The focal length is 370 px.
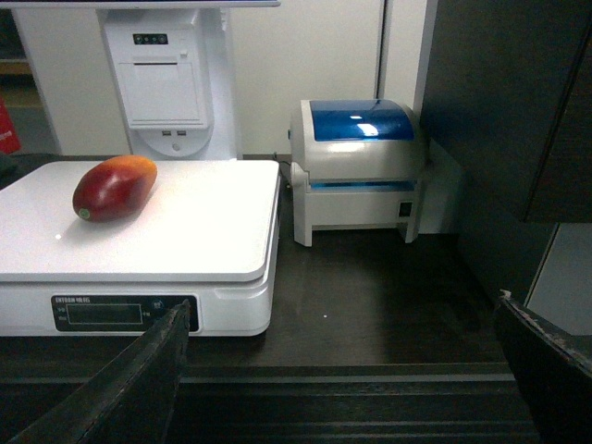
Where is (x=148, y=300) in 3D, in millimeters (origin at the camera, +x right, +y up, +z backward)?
(-136, -63, -330)

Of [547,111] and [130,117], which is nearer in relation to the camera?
[547,111]

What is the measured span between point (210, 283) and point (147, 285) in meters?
0.055

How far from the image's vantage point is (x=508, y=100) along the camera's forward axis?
0.871 feet

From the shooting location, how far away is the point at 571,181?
0.233 m

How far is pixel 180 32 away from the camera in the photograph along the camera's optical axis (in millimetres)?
512

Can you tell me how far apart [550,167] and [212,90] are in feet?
1.631

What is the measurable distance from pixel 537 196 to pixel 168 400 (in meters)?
0.246

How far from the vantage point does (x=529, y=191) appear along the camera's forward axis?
241 millimetres

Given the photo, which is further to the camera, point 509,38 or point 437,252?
point 437,252

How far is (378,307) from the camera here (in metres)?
0.417

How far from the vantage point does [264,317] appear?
35.5cm

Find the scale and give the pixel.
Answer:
[212,237]

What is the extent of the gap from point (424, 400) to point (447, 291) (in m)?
0.129

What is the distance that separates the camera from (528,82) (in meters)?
0.242

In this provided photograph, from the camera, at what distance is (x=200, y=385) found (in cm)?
34.9

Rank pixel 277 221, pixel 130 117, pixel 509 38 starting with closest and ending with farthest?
pixel 509 38 < pixel 277 221 < pixel 130 117

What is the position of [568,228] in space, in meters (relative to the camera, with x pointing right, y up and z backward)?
(0.216, 0.001, -0.296)
